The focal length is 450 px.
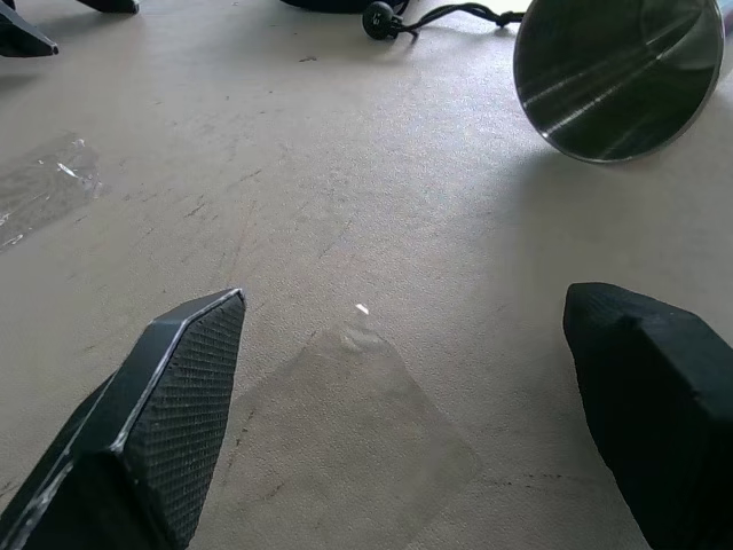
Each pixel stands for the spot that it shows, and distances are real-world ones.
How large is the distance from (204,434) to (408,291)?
0.210 ft

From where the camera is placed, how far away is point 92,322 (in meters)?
0.12

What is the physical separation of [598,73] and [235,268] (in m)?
0.14

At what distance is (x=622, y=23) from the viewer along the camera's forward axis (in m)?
0.14

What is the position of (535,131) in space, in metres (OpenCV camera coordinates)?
(0.064, -0.053, 0.167)

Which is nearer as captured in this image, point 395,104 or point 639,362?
point 639,362

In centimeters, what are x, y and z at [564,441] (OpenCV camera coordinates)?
(4.0, 3.3, 8.9)

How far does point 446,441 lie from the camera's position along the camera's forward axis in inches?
3.69

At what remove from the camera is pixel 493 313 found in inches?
4.45

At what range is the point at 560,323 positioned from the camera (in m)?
0.11

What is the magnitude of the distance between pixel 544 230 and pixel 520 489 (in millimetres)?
74

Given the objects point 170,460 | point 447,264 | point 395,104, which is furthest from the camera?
point 395,104

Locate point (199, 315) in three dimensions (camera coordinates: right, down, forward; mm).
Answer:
(-29, 7, 79)

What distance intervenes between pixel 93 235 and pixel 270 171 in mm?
64

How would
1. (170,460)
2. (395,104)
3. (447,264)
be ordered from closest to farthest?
1. (170,460)
2. (447,264)
3. (395,104)

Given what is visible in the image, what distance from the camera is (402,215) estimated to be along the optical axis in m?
0.14

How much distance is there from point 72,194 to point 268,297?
0.323 feet

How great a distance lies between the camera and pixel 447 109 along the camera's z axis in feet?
0.60

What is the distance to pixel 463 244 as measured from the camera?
131mm

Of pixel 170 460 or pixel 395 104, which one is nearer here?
pixel 170 460

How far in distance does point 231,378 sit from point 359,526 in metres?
0.04

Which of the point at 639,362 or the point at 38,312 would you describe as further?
the point at 38,312

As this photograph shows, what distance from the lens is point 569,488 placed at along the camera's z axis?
83 mm
